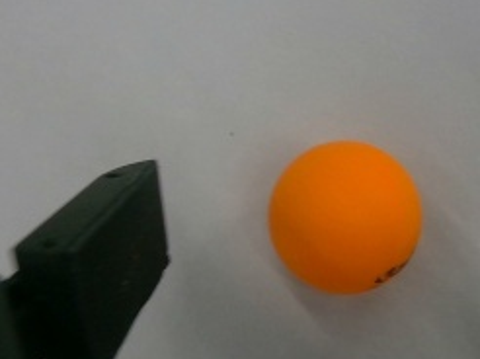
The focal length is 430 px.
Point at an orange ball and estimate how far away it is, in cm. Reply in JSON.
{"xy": [346, 207], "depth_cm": 9.7}
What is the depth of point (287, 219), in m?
0.103
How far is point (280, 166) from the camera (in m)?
0.136
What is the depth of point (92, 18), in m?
0.146
